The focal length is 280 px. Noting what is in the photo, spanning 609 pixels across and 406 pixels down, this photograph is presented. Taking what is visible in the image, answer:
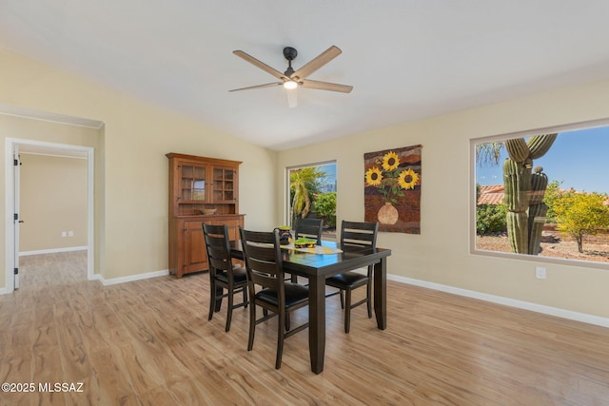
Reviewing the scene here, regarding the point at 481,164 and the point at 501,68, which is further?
the point at 481,164

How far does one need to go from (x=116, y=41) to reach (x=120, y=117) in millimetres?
1496

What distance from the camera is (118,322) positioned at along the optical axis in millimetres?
2807

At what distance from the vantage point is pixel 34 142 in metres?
3.93

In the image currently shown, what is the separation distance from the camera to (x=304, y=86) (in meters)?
2.65

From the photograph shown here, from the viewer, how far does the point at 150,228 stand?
449cm

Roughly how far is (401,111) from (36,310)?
16.4ft

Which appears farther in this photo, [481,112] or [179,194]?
[179,194]

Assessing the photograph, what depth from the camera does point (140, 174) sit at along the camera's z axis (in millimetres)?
4387

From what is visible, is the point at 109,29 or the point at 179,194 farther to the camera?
the point at 179,194

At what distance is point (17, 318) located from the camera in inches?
115

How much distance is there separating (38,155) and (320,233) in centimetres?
691

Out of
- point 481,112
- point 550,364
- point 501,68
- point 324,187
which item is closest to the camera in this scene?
point 550,364

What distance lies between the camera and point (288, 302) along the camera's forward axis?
6.95 feet

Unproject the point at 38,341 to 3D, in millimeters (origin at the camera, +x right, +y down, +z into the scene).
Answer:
(-2319, 1211, 2424)

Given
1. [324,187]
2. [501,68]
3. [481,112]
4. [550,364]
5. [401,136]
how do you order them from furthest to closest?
[324,187] → [401,136] → [481,112] → [501,68] → [550,364]

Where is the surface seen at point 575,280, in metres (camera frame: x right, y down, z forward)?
(2.75, 0.79, 2.82)

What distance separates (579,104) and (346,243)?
2.73 m

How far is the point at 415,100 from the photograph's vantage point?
339cm

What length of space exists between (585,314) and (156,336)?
414cm

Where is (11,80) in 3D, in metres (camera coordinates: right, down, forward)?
(-3.65, -1.53, 3.46)

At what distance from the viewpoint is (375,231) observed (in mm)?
2877

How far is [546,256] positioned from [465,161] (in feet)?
4.44
